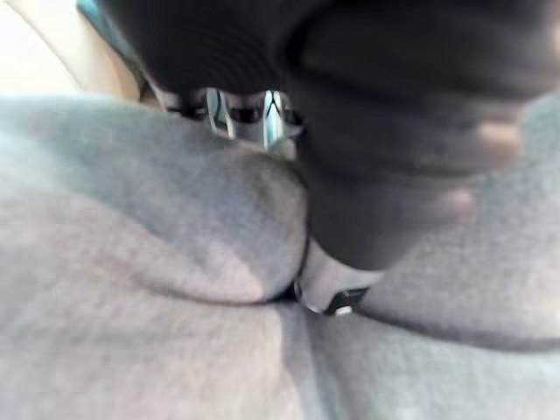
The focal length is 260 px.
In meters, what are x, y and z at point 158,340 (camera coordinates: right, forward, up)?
(-0.033, 0.069, -0.032)

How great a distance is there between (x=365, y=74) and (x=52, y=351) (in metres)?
0.086

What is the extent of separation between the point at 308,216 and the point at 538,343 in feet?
0.254

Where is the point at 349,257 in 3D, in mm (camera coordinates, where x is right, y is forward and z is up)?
(18, 73, -11)

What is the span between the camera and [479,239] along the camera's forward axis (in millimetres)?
75

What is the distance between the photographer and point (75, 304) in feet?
0.208

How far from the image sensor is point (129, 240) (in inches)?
2.86

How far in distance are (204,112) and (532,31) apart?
0.107 m

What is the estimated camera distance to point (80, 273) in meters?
0.066

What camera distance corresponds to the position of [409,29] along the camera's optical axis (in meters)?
0.043

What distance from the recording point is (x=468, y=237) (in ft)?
0.250

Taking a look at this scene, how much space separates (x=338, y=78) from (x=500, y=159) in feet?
0.129

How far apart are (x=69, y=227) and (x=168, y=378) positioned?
46mm

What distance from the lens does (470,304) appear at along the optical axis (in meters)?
0.077

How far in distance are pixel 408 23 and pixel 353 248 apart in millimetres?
49

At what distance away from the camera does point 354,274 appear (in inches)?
2.99

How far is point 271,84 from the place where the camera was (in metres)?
0.075

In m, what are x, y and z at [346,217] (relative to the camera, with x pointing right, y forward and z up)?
(0.015, 0.066, 0.000)
